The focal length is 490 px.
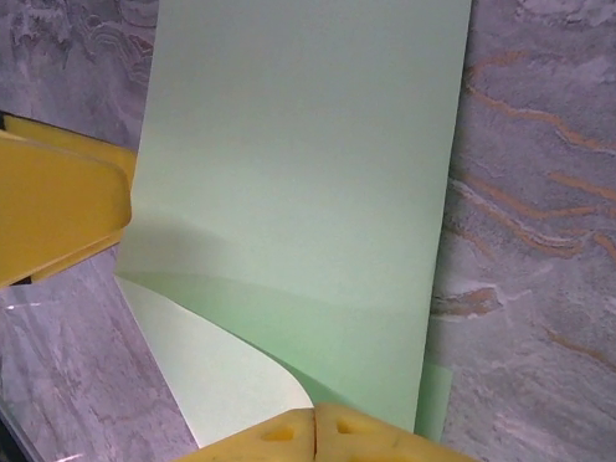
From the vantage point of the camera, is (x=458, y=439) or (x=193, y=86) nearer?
(x=458, y=439)

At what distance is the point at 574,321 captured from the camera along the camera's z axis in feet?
0.311

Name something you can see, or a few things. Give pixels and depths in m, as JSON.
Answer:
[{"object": "paper", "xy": [309, 172], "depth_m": 0.136}]

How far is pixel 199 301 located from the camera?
0.483 feet

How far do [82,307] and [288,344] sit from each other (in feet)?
0.572

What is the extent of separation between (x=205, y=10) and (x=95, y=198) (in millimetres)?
93

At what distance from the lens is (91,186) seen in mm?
110

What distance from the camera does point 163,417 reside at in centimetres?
20.8

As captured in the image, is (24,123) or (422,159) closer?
(422,159)

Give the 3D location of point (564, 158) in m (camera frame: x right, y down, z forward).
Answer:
(0.051, -0.014, 0.095)

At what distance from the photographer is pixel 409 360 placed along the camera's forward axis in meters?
0.118

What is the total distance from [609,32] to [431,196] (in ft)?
0.153

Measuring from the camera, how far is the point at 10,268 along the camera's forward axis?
0.326 ft

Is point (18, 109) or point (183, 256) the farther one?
point (18, 109)

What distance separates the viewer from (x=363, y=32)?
0.127 meters

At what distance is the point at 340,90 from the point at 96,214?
0.070m

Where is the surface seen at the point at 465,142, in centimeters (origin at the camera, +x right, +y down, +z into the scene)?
(3.5, -2.0, 11.0)

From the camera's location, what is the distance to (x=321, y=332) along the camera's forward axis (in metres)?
0.130
